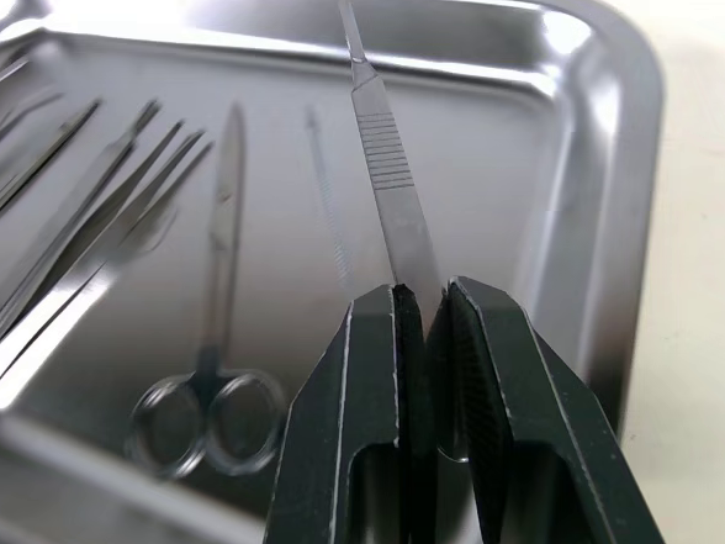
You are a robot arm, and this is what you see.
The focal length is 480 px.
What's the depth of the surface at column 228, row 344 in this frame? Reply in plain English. In camera coordinates, the surface at column 228, row 344 has a depth of 138 mm.
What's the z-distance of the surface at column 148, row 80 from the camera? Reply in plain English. The camera is separated from the surface at column 148, row 80 by 212 mm.
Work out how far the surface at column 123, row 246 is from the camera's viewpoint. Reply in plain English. In this image, the depth of the surface at column 123, row 246 is roughly 165 mm.
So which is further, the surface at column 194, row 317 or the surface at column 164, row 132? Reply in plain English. In terms of distance to the camera, between the surface at column 194, row 317 and the surface at column 164, row 132 the larger belongs to the surface at column 164, row 132.
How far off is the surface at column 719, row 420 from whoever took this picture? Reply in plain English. Looking through the camera, the surface at column 719, row 420 is about 113 mm away.
